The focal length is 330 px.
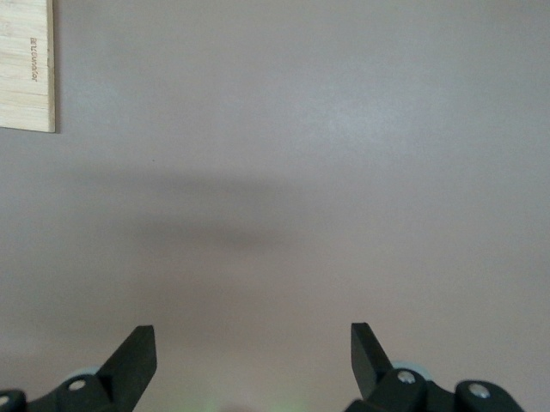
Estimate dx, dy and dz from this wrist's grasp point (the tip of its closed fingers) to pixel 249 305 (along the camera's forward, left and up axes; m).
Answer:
(0.479, 0.042, -0.131)

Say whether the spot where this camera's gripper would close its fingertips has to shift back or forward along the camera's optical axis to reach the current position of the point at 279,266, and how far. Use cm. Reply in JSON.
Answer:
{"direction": "forward", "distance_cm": 46.2}

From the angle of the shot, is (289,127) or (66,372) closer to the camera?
(289,127)

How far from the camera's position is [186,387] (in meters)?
0.684

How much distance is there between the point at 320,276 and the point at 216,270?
197 millimetres

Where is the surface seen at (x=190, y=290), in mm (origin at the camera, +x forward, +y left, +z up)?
(644, 168, -162)

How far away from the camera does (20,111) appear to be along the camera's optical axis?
1.924ft

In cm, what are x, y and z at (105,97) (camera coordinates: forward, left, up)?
(58.7, 30.6, 19.6)

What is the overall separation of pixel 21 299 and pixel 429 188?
0.820 m

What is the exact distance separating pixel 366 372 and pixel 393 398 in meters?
0.032

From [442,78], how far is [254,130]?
1.066 feet

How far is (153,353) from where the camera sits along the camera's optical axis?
154 millimetres

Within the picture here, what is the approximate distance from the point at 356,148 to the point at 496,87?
0.248m

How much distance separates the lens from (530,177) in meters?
0.569

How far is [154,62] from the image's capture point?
571 mm

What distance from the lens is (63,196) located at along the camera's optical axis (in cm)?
62.5

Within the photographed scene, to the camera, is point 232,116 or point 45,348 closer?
point 232,116

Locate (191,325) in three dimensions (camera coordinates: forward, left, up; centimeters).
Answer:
(65.8, 17.1, -23.5)

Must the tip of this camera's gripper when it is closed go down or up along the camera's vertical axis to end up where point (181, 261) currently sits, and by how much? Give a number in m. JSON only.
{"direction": "down", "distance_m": 0.043}

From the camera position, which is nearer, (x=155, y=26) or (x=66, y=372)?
(x=155, y=26)

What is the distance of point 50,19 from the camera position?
1.830 ft

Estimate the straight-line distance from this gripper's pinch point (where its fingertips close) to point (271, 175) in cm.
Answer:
44.7

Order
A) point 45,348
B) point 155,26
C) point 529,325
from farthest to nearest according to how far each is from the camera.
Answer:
point 45,348 → point 529,325 → point 155,26

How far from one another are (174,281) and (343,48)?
1.706ft

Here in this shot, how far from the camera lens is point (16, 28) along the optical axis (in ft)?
1.831

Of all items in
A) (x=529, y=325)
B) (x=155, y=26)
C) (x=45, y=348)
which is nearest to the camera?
(x=155, y=26)

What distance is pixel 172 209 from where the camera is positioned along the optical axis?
617 mm
